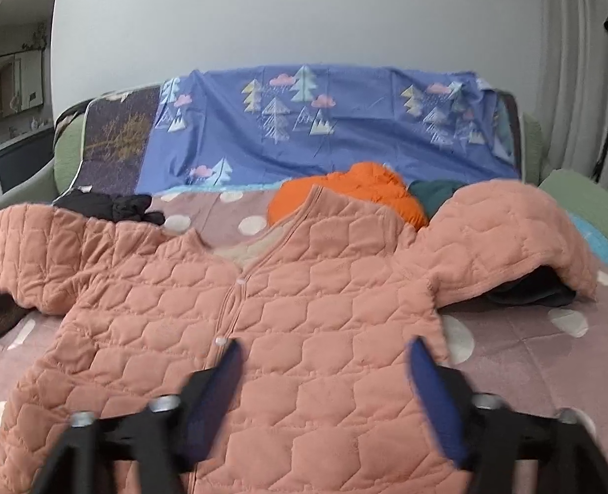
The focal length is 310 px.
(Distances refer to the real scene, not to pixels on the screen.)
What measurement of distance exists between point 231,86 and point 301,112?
1.030ft

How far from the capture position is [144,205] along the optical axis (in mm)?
535

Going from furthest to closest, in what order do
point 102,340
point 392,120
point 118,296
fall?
point 392,120 > point 118,296 > point 102,340

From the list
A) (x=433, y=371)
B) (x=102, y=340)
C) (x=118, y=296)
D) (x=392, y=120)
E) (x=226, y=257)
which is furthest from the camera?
(x=392, y=120)

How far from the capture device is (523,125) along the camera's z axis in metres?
0.97

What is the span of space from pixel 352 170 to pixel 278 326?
0.41 metres

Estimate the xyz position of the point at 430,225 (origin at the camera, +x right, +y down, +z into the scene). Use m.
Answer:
(0.165, -0.029, 0.376)

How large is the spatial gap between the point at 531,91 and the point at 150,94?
1809 mm

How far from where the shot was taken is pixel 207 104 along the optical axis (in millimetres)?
1080

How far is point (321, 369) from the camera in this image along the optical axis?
0.862ft

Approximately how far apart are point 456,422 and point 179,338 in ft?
0.98

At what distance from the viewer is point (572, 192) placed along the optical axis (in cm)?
77.1

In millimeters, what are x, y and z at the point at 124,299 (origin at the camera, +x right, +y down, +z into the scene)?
(-236, 64, 346)

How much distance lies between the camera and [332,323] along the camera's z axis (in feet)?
1.02

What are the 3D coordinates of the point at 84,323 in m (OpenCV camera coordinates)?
(-0.266, 0.085, 0.287)

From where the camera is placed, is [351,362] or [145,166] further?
[145,166]

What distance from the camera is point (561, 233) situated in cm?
26.4

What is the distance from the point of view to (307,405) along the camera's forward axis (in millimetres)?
228

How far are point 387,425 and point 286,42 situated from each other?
134.4 centimetres

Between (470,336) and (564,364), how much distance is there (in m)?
0.12

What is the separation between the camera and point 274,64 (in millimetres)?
1111

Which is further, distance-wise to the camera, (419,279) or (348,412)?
(419,279)

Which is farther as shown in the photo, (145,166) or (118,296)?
(145,166)
